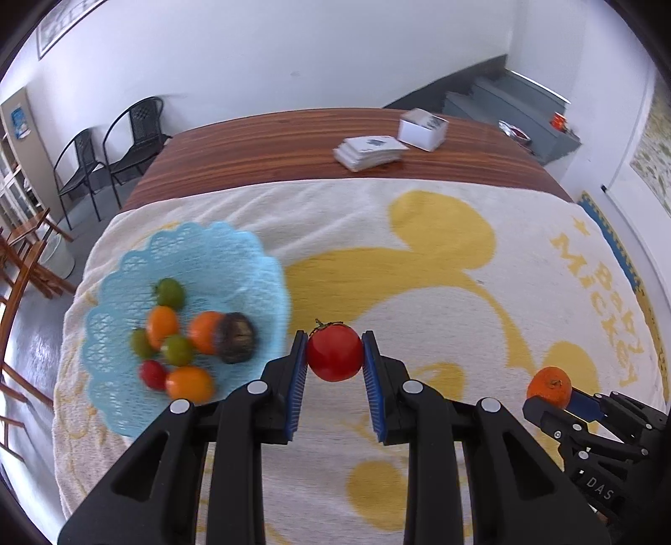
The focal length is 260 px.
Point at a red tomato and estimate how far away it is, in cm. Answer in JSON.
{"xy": [334, 345], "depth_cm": 10.7}
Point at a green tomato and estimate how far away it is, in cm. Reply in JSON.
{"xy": [168, 290], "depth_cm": 21.7}
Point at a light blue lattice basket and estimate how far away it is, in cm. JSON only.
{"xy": [224, 271], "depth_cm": 24.4}
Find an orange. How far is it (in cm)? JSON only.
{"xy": [162, 318], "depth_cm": 19.4}
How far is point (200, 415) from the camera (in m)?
0.065
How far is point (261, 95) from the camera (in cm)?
143.2
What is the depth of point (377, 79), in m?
1.392
